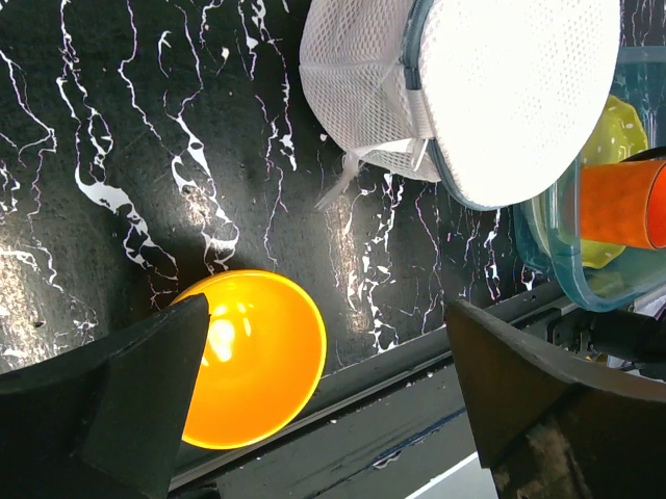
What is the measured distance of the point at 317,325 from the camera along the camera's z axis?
10.56 inches

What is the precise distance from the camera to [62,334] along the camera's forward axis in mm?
245

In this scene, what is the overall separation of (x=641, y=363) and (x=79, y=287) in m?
0.580

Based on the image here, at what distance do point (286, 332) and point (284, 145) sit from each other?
13.7 cm

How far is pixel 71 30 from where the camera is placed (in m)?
0.228

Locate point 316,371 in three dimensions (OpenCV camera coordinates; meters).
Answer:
(-0.012, 0.079, 0.272)

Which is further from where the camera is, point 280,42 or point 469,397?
point 280,42

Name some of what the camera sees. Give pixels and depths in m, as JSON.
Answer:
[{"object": "orange bowl", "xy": [251, 359], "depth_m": 0.282}]

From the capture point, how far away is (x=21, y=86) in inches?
8.68

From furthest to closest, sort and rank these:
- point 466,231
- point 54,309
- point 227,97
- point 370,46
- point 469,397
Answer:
1. point 466,231
2. point 227,97
3. point 54,309
4. point 370,46
5. point 469,397

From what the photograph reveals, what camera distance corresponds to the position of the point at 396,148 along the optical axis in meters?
0.213

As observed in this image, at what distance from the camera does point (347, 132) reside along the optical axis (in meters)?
0.284

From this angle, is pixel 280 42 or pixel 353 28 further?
pixel 280 42

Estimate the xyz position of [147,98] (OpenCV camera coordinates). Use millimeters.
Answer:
(-117, -97, 252)

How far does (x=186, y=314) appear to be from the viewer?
12.3 centimetres

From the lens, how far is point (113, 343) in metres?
0.093

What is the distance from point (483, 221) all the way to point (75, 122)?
1.183ft

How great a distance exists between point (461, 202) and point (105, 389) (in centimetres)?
19.9
